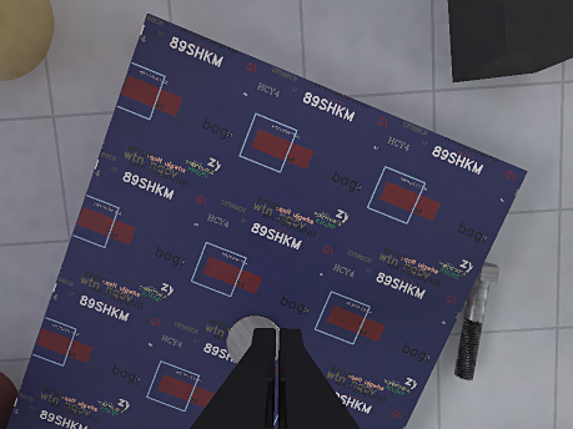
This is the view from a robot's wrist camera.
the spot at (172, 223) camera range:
140 mm
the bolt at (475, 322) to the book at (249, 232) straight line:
106 mm
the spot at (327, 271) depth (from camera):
142 mm
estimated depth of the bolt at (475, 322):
158 mm
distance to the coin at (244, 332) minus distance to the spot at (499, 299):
-24 mm
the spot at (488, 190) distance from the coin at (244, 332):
110 mm
